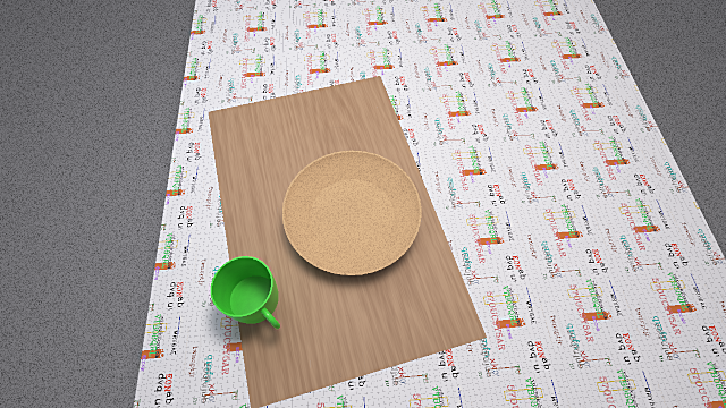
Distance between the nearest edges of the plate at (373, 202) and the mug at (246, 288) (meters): 0.059
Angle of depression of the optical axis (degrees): 63
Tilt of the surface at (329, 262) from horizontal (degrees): 35
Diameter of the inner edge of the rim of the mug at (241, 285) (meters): 0.094
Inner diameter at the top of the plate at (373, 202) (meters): 0.256
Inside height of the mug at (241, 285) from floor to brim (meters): 0.083
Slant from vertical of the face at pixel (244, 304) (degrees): 90
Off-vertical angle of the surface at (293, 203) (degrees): 52
